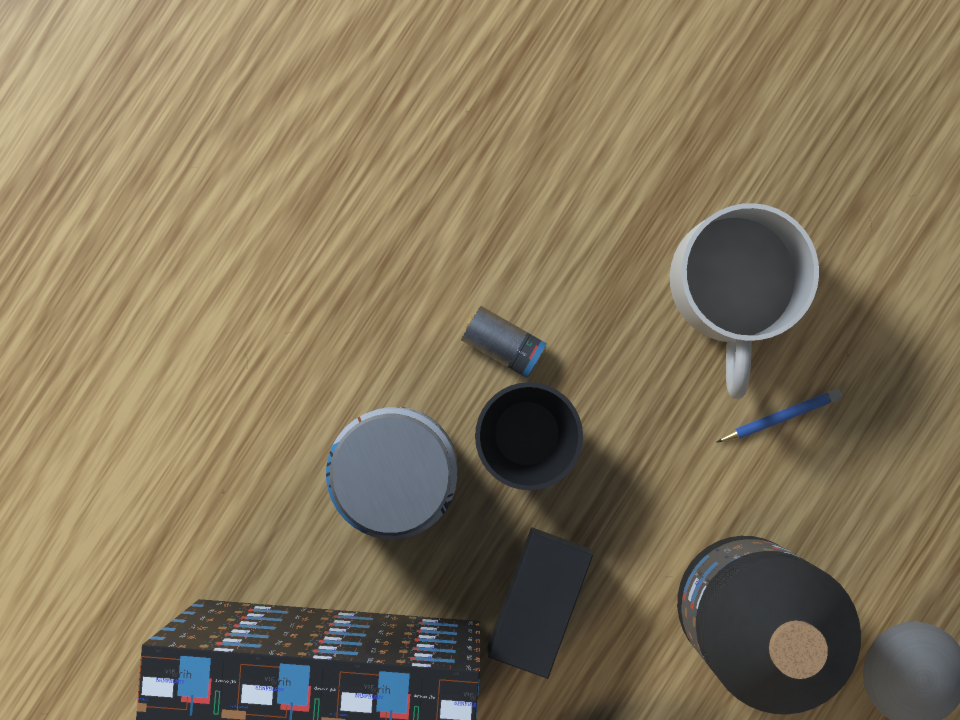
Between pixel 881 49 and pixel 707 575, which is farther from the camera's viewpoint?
pixel 881 49

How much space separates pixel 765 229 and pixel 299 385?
32.0 centimetres

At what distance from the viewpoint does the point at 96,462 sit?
1794mm

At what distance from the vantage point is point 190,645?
4.945 feet

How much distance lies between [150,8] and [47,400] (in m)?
0.265

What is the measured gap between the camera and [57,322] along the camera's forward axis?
1.795 meters

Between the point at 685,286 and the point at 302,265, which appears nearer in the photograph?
the point at 685,286

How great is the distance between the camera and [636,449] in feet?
5.888

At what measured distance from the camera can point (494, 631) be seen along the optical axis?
1.770 m

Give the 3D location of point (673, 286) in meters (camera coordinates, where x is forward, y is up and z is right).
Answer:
(1.767, 0.047, 0.124)

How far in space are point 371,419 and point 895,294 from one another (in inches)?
14.25

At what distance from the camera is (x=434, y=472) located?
1.693m

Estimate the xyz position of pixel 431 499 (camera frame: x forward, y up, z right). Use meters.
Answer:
(1.693, -0.086, -0.030)

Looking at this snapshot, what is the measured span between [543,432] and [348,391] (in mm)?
130

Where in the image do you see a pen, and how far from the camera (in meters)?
[783, 415], 1.787 meters

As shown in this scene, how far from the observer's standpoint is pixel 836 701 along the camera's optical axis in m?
1.794

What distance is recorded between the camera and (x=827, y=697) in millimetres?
1557

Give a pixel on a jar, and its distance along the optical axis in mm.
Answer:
(392,472), 1693 mm
